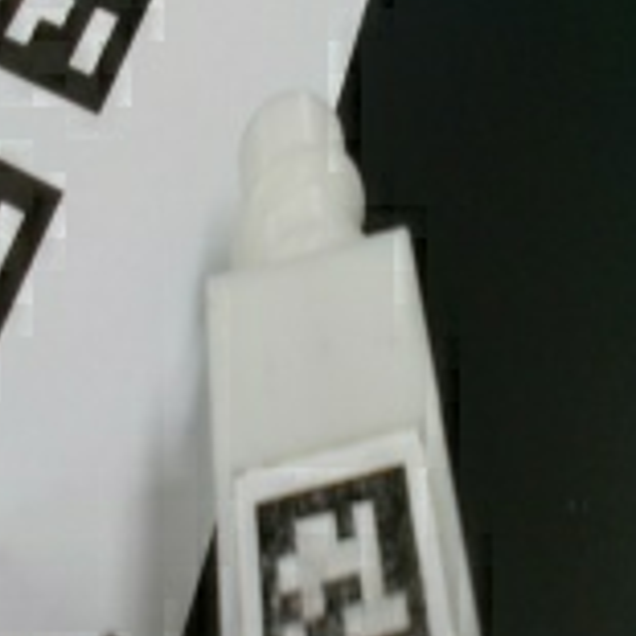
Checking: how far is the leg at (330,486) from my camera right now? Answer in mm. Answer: 82
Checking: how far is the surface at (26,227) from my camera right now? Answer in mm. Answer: 138
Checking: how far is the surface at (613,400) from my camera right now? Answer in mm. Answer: 120
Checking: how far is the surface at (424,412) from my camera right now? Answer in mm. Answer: 85
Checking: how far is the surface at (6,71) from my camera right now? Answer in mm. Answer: 155
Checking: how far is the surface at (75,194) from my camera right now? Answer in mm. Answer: 141
